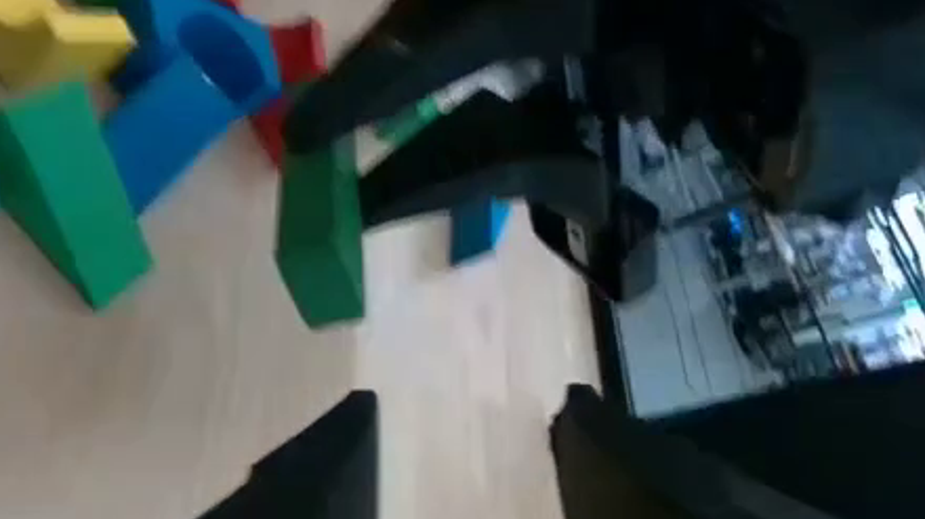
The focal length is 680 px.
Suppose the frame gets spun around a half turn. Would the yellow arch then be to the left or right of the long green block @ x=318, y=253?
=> Right
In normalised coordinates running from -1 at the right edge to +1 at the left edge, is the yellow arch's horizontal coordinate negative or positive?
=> Positive
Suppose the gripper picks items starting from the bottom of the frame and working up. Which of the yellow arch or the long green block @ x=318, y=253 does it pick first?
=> The long green block
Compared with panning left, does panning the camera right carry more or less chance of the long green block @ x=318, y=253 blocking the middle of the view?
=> Less
